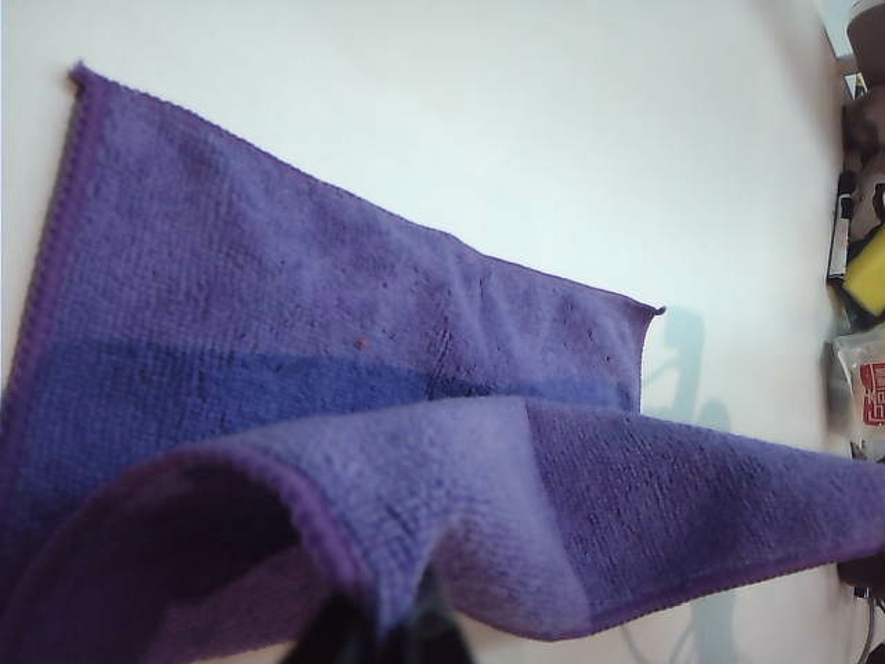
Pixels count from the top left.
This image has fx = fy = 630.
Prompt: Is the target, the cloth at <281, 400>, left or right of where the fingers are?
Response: Left.

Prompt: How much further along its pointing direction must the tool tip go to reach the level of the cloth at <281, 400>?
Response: 0.079 m.

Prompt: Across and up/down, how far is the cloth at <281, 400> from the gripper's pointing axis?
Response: Left: 0.040 m, down: 0.022 m.

